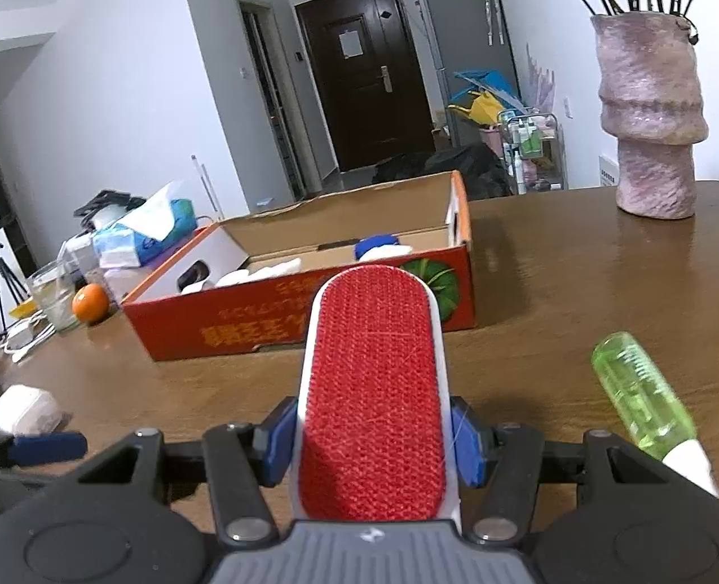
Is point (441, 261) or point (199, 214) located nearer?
point (441, 261)

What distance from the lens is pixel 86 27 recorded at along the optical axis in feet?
7.396

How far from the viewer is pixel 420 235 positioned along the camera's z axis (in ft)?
1.640

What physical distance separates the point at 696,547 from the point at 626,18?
464 millimetres

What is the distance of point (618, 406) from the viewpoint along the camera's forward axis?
19.5 centimetres

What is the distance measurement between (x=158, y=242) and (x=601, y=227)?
0.554 metres

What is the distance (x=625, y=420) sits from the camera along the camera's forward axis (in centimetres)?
18.4

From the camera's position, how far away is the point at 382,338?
0.469ft

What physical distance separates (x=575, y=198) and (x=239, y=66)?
10.201 feet

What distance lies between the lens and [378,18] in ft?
12.632

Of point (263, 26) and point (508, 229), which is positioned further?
point (263, 26)

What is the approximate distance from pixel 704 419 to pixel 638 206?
31.6 cm

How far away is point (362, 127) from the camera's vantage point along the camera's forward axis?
14.837 feet

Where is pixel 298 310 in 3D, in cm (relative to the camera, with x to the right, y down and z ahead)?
(-4.8, 1.5, 32.7)

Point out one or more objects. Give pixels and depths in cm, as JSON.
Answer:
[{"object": "orange cardboard box", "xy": [283, 318], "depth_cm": 33.3}, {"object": "green spray bottle", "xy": [641, 399], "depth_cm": 17.6}]

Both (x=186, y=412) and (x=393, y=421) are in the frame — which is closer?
(x=393, y=421)

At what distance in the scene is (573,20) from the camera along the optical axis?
1.114 meters

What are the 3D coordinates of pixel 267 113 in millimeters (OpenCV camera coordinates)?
(-796, -1537, 3331)
